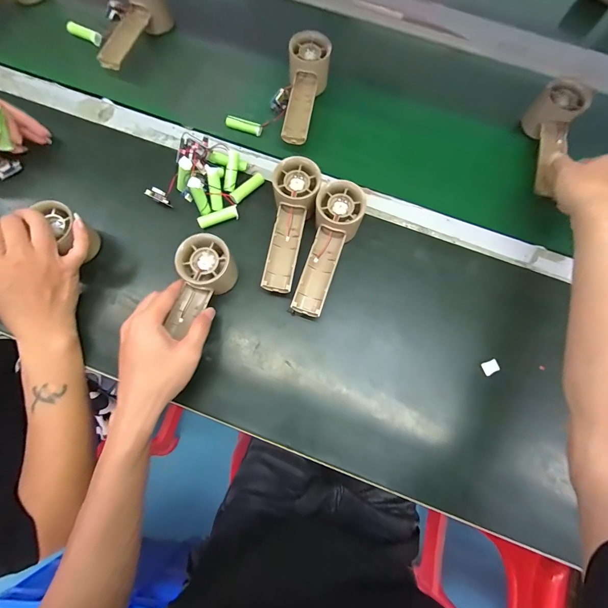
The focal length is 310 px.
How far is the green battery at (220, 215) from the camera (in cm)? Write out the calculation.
Edge pixels: (198, 223), (237, 211)
Physical size ≈ 5.4 cm
Size in pixels = √((237 − 198)² + (223 − 211)²) = 41 px
Depth = focal length × physical size ÷ size in pixels = 310 × 5.4 ÷ 41 = 40.8 cm
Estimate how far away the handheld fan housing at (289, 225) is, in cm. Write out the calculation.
Edge pixels: (302, 157), (269, 291)
Physical size ≈ 16.6 cm
Size in pixels = √((302 − 269)² + (291 − 157)²) = 138 px
Depth = focal length × physical size ÷ size in pixels = 310 × 16.6 ÷ 138 = 37.3 cm
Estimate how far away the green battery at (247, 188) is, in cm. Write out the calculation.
Edge pixels: (231, 201), (262, 175)
Physical size ≈ 5.3 cm
Size in pixels = √((262 − 231)² + (201 − 175)²) = 40 px
Depth = focal length × physical size ÷ size in pixels = 310 × 5.3 ÷ 40 = 41.1 cm
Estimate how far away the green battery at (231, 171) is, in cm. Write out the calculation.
Edge pixels: (234, 150), (228, 193)
Physical size ≈ 5.6 cm
Size in pixels = √((234 − 228)² + (193 − 150)²) = 43 px
Depth = focal length × physical size ÷ size in pixels = 310 × 5.6 ÷ 43 = 40.4 cm
